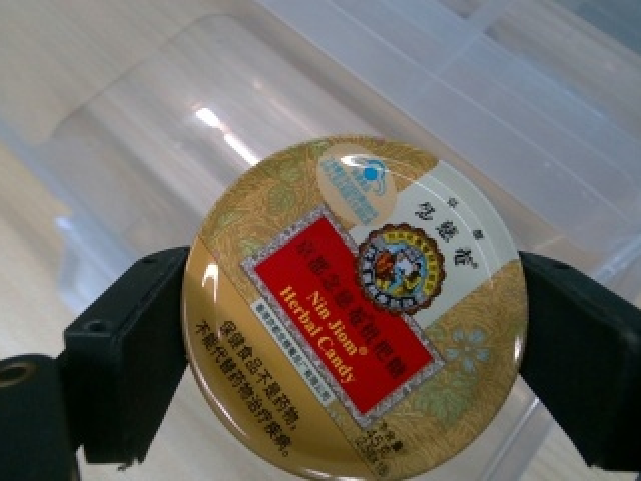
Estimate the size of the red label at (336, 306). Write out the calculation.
Real size ~ 3.0 cm
Endpoints: (288, 241), (397, 387)
Size in pixels = sqrt((397 - 288)**2 + (387 - 241)**2) = 182 px
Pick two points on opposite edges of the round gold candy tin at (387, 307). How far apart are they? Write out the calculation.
Real size ~ 5.9 cm
Endpoints: (183, 307), (525, 307)
Size in pixels = 525 - 183 = 342 px
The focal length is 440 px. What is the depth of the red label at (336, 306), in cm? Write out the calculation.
Depth = focal length * real size / size in pixels = 440 * 3.0 / 182 = 7.3 cm
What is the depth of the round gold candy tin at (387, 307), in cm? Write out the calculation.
Depth = focal length * real size / size in pixels = 440 * 5.9 / 342 = 7.6 cm
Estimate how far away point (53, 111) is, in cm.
30.3
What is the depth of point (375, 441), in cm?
7.1
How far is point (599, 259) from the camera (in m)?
0.28
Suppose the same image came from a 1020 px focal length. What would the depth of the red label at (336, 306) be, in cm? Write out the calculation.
Depth = focal length * real size / size in pixels = 1020 * 3.0 / 182 = 16.8 cm
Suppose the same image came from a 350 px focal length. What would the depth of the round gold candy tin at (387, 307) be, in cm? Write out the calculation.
Depth = focal length * real size / size in pixels = 350 * 5.9 / 342 = 6.0 cm
